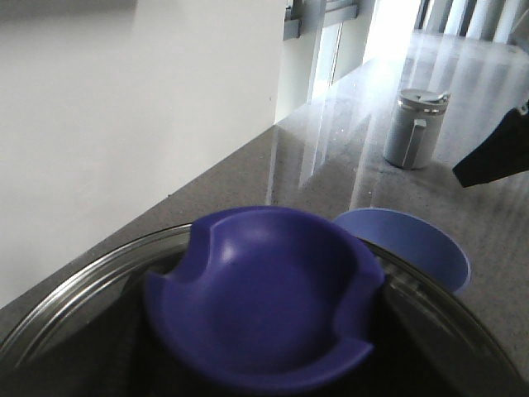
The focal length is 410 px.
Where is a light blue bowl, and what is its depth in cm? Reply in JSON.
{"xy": [405, 235], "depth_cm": 49.5}
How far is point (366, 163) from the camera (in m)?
0.743
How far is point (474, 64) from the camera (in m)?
1.552
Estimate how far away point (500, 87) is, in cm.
129.6
